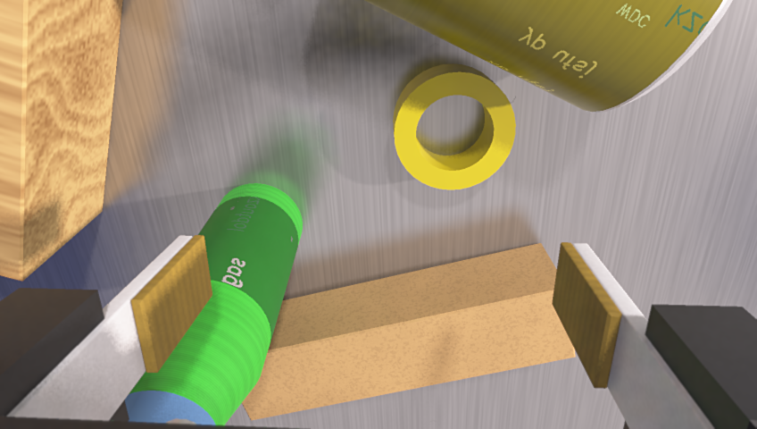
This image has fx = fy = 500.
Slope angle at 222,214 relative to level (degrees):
90 deg
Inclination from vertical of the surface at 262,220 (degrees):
0 deg
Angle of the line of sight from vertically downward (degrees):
26 deg
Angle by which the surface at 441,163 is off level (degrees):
90 deg
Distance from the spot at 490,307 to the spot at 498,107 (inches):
3.4 inches
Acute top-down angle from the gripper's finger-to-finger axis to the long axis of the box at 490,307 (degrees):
14 deg
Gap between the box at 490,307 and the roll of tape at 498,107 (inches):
1.9 inches
